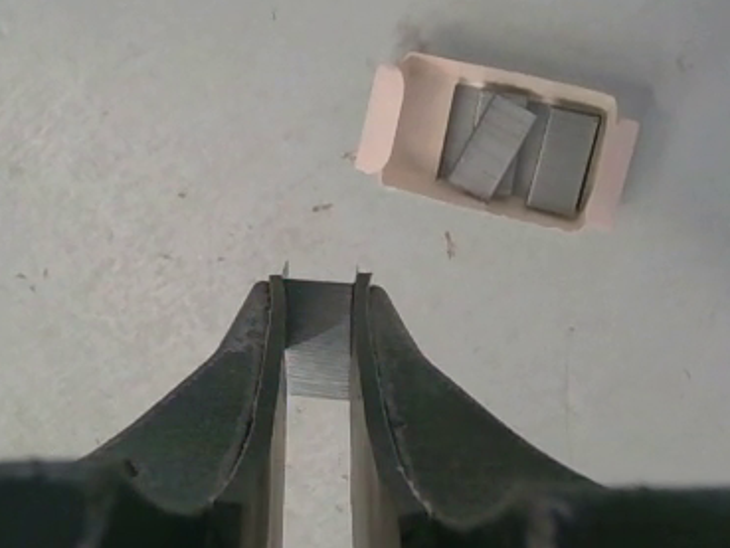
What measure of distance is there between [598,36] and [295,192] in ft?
0.30

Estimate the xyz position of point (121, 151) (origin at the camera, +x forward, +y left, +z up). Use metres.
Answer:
(0.250, 0.073, 0.037)

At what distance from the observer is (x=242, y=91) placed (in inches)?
9.39

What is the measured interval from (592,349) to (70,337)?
15.8 centimetres

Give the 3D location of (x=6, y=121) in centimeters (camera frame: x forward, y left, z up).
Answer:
(25.4, 11.0, 4.7)

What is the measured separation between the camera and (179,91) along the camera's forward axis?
9.52 inches

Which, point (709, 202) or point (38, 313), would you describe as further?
point (38, 313)

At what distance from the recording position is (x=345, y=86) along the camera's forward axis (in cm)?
23.3

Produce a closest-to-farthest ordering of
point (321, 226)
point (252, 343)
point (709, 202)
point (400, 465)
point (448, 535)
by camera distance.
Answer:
point (448, 535), point (400, 465), point (252, 343), point (709, 202), point (321, 226)

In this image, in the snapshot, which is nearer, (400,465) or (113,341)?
(400,465)

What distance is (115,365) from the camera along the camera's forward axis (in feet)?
0.88

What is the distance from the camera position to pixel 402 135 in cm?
22.3

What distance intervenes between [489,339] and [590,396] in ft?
0.10

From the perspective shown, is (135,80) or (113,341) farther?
(113,341)

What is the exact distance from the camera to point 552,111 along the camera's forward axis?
0.22m

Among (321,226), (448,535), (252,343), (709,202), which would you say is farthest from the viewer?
(321,226)

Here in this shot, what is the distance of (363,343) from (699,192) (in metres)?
0.14

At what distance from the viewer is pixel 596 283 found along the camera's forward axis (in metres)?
0.23

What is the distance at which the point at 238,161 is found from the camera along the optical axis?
24.4 centimetres

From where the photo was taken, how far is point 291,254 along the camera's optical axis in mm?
248

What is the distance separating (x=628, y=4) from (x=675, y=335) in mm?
88

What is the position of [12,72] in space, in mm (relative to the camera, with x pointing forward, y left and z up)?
(250, 107, 61)

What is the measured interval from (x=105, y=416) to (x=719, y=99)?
0.663ft
